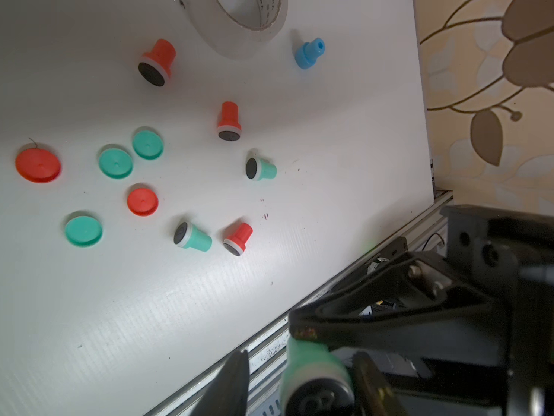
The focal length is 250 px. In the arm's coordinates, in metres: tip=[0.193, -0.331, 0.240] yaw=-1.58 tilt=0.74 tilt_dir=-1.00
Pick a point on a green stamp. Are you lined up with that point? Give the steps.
Green stamp: pixel (311, 371)
Spot straight below the gripper: (300, 364)
Gap right in the image ≈ -0.004 m
Gap up in the image ≈ 0.004 m
Image right, in the arm's axes = (cos(yaw), sin(yaw)) = (cos(-1.58), sin(-1.58)) = (-0.009, -1.000)
Image up, in the arm's axes = (-sin(yaw), cos(yaw)) = (1.000, -0.009)
Move = gap right · image right + gap up · image up = -0.004 · (-0.009, -1.000) + 0.004 · (1.000, -0.009) = (0.004, 0.004) m
Goal = tip + move = (0.193, -0.331) + (0.004, 0.004) = (0.197, -0.327) m
Length of the move = √(0.004² + 0.004²) = 0.006 m
Lined up (within 0.02 m)? 0.006 < 0.02, so yes
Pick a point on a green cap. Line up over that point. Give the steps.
Green cap: pixel (115, 162)
Spot straight below the gripper: (300, 364)
Gap right in the image ≈ -0.050 m
Gap up in the image ≈ 0.092 m
Image right, in the arm's axes = (cos(yaw), sin(yaw)) = (cos(-1.58), sin(-1.58)) = (-0.009, -1.000)
Image up, in the arm's axes = (-sin(yaw), cos(yaw)) = (1.000, -0.009)
Move = gap right · image right + gap up · image up = -0.050 · (-0.009, -1.000) + 0.092 · (1.000, -0.009) = (0.092, 0.049) m
Goal = tip + move = (0.193, -0.331) + (0.092, 0.049) = (0.285, -0.282) m
Length of the move = √(0.092² + 0.049²) = 0.104 m
Lined up already (within 0.02 m)? 0.104 ≥ 0.02, so no
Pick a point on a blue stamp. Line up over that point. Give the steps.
Blue stamp: pixel (308, 52)
Spot straight below the gripper: (300, 364)
Gap right in the image ≈ 0.155 m
Gap up in the image ≈ 0.231 m
Image right, in the arm's axes = (cos(yaw), sin(yaw)) = (cos(-1.58), sin(-1.58)) = (-0.009, -1.000)
Image up, in the arm's axes = (-sin(yaw), cos(yaw)) = (1.000, -0.009)
Move = gap right · image right + gap up · image up = 0.155 · (-0.009, -1.000) + 0.231 · (1.000, -0.009) = (0.230, -0.157) m
Goal = tip + move = (0.193, -0.331) + (0.230, -0.157) = (0.423, -0.488) m
Length of the move = √(0.230² + (-0.157)²) = 0.278 m
Lined up already (within 0.02 m)? 0.278 ≥ 0.02, so no
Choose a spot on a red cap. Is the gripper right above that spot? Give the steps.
Red cap: pixel (143, 201)
Spot straight below the gripper: (300, 364)
Gap right in the image ≈ -0.030 m
Gap up in the image ≈ 0.058 m
Image right, in the arm's axes = (cos(yaw), sin(yaw)) = (cos(-1.58), sin(-1.58)) = (-0.009, -1.000)
Image up, in the arm's axes = (-sin(yaw), cos(yaw)) = (1.000, -0.009)
Move = gap right · image right + gap up · image up = -0.030 · (-0.009, -1.000) + 0.058 · (1.000, -0.009) = (0.058, 0.029) m
Goal = tip + move = (0.193, -0.331) + (0.058, 0.029) = (0.251, -0.302) m
Length of the move = √(0.058² + 0.029²) = 0.065 m
Lined up (within 0.02 m)? 0.065 ≥ 0.02, so no
